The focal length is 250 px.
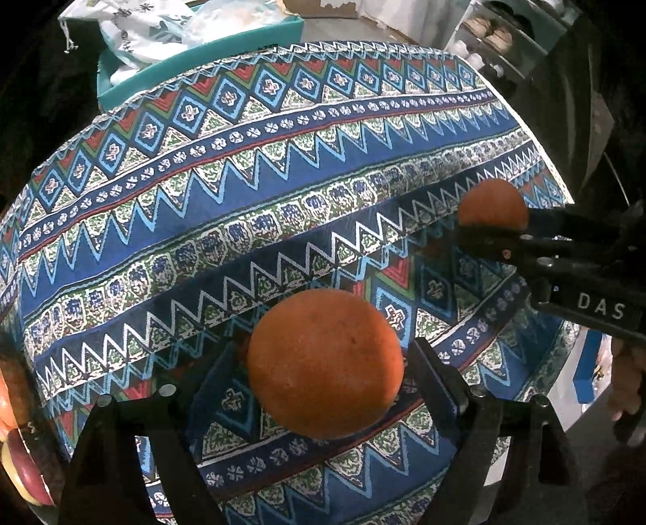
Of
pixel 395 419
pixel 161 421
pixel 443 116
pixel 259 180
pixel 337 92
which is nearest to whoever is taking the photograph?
pixel 161 421

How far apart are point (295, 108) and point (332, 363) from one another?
193 millimetres

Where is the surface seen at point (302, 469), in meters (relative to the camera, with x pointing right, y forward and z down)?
(-0.011, 0.107, 0.111)

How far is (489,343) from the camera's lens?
140 millimetres

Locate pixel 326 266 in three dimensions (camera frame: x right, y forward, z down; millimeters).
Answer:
(3, 150, -3)

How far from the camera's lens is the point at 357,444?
4.51 inches

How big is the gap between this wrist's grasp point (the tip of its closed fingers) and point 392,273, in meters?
0.062

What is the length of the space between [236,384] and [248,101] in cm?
20.5

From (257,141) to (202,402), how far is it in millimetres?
169

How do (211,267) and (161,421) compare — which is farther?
(211,267)

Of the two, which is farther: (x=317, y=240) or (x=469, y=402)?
(x=317, y=240)

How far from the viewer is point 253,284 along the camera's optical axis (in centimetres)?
13.8

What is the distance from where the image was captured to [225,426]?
0.111 metres

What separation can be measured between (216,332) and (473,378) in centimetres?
16.3

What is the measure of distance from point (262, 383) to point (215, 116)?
0.189 metres

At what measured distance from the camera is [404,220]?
16.8cm

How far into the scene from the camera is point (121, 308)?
4.43 inches

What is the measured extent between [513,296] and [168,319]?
0.249 meters

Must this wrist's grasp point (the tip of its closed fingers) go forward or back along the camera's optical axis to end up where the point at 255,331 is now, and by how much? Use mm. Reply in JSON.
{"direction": "back", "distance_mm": 35}

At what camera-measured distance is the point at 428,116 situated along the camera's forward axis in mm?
203

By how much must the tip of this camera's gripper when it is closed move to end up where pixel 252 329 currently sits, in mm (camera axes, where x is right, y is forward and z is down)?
(-38, 2, -3)

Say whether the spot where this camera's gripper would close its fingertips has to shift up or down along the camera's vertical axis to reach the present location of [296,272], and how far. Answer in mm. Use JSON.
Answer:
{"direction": "up", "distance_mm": 35}

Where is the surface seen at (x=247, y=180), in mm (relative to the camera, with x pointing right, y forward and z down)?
(-50, 154, -62)

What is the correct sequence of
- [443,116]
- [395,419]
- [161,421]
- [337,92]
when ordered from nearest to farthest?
[161,421], [395,419], [337,92], [443,116]

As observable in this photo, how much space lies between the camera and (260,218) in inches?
5.87

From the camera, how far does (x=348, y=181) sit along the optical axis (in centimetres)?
16.8

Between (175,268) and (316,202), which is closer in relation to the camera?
(175,268)
